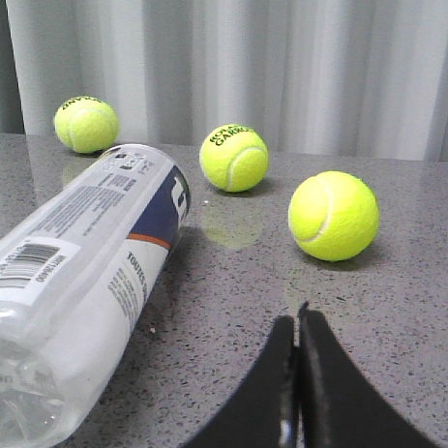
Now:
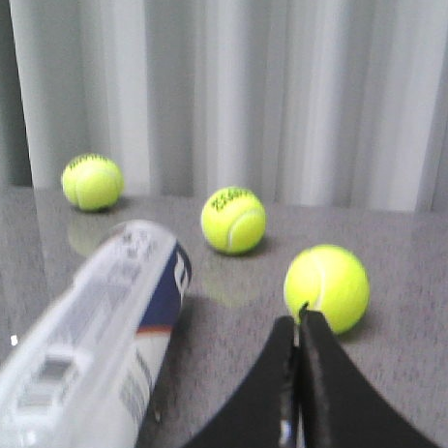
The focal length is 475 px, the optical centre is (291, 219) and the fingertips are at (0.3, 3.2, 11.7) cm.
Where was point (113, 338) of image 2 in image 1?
[102, 234]
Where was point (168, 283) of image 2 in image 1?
[165, 198]
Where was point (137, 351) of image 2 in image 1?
[130, 251]
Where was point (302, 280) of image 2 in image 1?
[308, 203]
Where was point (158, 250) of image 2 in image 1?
[154, 167]
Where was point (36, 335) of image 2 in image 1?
[19, 229]
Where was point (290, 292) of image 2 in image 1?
[295, 218]
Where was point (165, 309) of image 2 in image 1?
[162, 221]
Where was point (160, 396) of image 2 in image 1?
[154, 313]
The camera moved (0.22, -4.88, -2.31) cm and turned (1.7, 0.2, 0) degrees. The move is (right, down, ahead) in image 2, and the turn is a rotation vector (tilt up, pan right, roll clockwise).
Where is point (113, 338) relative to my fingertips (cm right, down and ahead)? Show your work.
Match in image 1: (102, 234)
Lens distortion: small
Corrected for the turn = (102, 234) rotated by (-1.7, -0.2, 0) degrees = (100, 248)
Parallax in y = 248 − 338 = -90 px
Pixels from centre = 248 − 219 = 29 px
Depth = (focal length × move down − pixels from centre × move ahead) ÷ parallax = (475 × (-4.88) − 29 × (-2.31)) ÷ (-90) = (-2318 − (-66.99)) ÷ (-90) = -2251.01 ÷ (-90) = 25.0 cm
Right of the camera ≈ -9.2 cm
Down from the camera ≈ 6.2 cm
Offset = (right, down, depth) − fingertips = (-9.2, 6.2, 25.0) − (0.3, 3.2, 11.7) = (-9.5, 3.0, 13.3) cm
Between the fingers? no
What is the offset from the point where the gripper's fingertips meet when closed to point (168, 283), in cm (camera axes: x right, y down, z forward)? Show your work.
Match in image 1: (165, 198)
Lens distortion: small
Corrected for the turn = (165, 198) rotated by (-1.7, -0.2, 0) degrees = (163, 212)
Parallax in y = 212 − 283 = -71 px
Pixels from centre = 212 − 219 = -7 px
Depth = (focal length × move down − pixels from centre × move ahead) ÷ parallax = (475 × (-4.88) − (-7) × (-2.31)) ÷ (-71) = (-2318 − 16.17) ÷ (-71) = -2334.17 ÷ (-71) = 32.9 cm
Right of the camera ≈ -8.4 cm
Down from the camera ≈ 4.4 cm
Offset = (right, down, depth) − fingertips = (-8.4, 4.4, 32.9) − (0.3, 3.2, 11.7) = (-8.7, 1.2, 21.2) cm
Between the fingers? no
